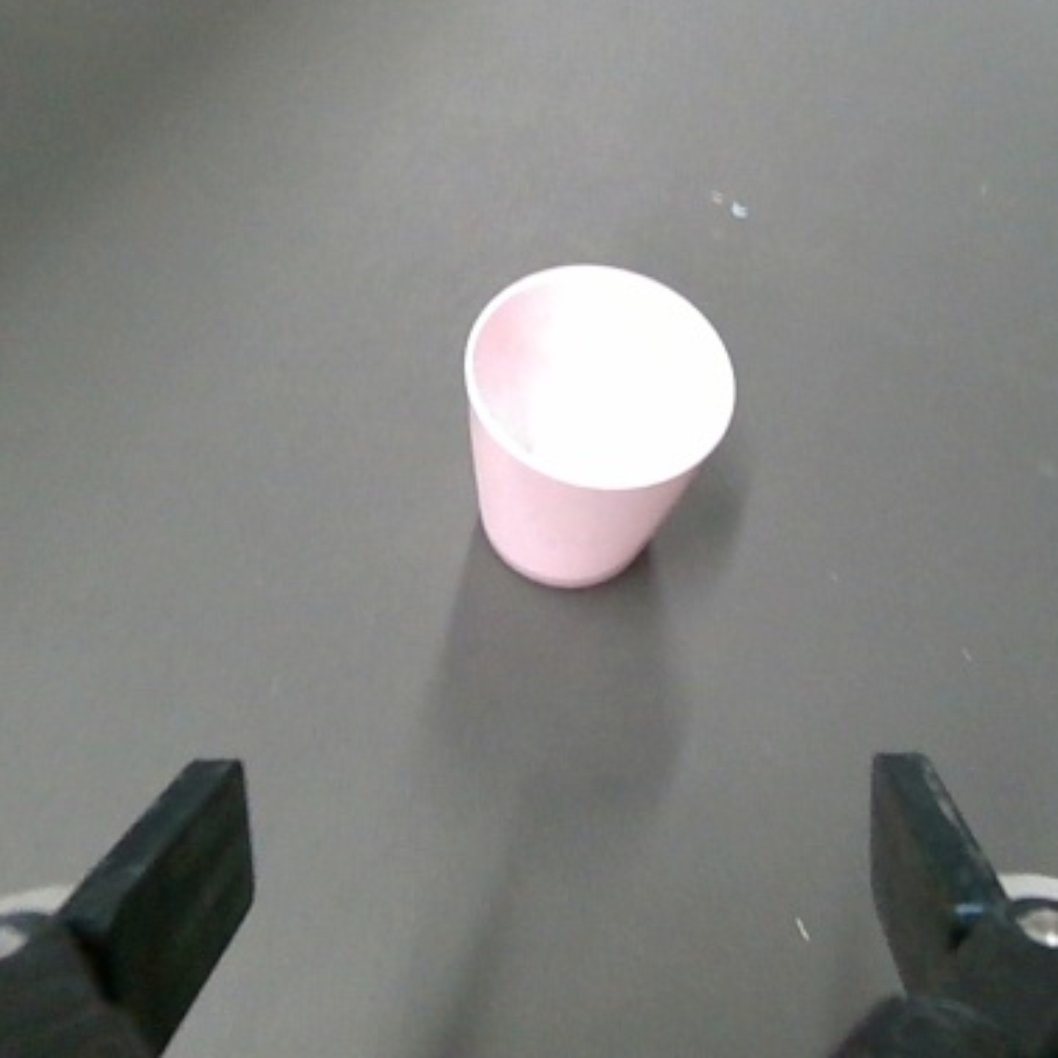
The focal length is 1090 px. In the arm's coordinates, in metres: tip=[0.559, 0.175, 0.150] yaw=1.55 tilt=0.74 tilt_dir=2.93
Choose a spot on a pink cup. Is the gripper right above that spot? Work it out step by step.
Pink cup: at (603, 382)
Where the gripper would land: (504, 989)
Offset right in the image ≈ 0.019 m
Offset up in the image ≈ 0.165 m
Image right, in the arm's axes = (cos(yaw), sin(yaw)) = (cos(1.55), sin(1.55)) = (0.021, 1.000)
Image up, in the arm's axes = (-sin(yaw), cos(yaw)) = (-1.000, 0.021)
Move = offset right × image right + offset up × image up = 0.019 × (0.021, 1.000) + 0.165 × (-1.000, 0.021) = (-0.165, 0.022) m
Target = tip + move = (0.559, 0.175) + (-0.165, 0.022) = (0.394, 0.197) m
Distance to move = √((-0.165)² + 0.022²) = 0.166 m
Lined up (within 0.02 m)? 0.166 ≥ 0.02, so no
